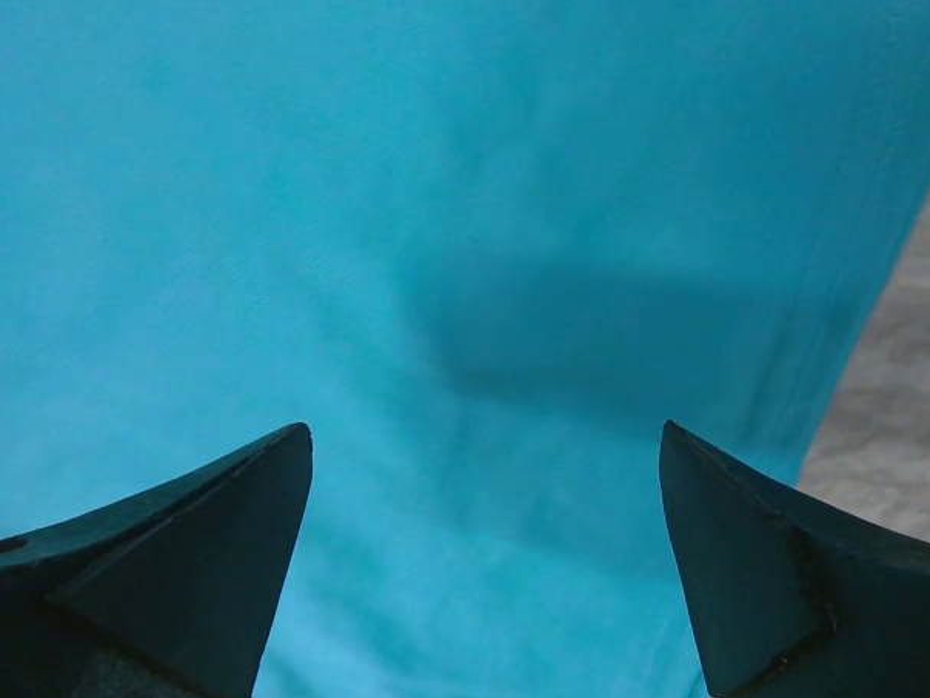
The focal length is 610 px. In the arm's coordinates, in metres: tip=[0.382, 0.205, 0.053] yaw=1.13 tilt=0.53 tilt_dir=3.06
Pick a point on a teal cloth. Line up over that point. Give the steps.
Teal cloth: at (482, 238)
Going straight down, the gripper lands at: (508, 386)
Error right in the image ≈ -0.007 m
Error up in the image ≈ 0.043 m
Image right, in the arm's axes = (cos(yaw), sin(yaw)) = (cos(1.13), sin(1.13)) = (0.427, 0.904)
Image up, in the arm's axes = (-sin(yaw), cos(yaw)) = (-0.904, 0.427)
Move = error right × image right + error up × image up = -0.007 × (0.427, 0.904) + 0.043 × (-0.904, 0.427) = (-0.042, 0.012) m
Target = tip + move = (0.382, 0.205) + (-0.042, 0.012) = (0.340, 0.217) m
Distance to move = √((-0.042)² + 0.012²) = 0.044 m
Lined up before moving (within 0.02 m)? 0.044 ≥ 0.02, so no
